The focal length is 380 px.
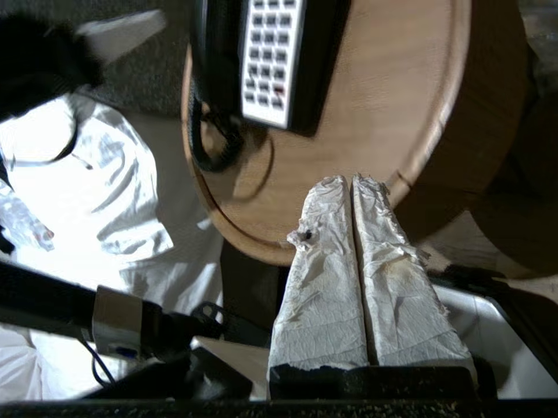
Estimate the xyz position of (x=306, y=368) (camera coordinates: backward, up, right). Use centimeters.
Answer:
(-6.7, -2.9, 0.5)

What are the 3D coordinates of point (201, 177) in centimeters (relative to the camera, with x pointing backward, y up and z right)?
(-51.6, 4.3, -10.3)

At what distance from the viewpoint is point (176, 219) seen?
0.86 meters

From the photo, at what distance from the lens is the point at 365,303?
0.262ft

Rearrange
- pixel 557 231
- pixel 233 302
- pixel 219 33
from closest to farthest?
pixel 219 33
pixel 557 231
pixel 233 302

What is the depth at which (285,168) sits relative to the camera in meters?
0.38

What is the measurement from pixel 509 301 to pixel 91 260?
31.85 inches

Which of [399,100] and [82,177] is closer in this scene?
[399,100]

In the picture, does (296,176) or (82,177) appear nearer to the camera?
(296,176)

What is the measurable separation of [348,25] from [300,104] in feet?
0.26

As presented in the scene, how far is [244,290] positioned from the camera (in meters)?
1.00

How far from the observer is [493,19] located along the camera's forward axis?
257mm

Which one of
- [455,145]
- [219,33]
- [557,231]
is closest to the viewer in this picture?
[455,145]

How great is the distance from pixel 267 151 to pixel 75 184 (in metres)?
0.54

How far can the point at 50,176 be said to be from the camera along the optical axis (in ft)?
2.69

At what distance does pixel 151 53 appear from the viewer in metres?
0.78

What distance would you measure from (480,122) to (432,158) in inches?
2.39

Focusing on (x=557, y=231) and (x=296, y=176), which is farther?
(x=557, y=231)

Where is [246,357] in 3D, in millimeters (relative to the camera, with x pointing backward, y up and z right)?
(-390, -155, -33)

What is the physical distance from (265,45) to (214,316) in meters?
0.56

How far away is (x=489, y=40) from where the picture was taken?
0.845ft

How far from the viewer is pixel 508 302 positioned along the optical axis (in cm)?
56.7

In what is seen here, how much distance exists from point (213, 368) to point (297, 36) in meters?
0.31
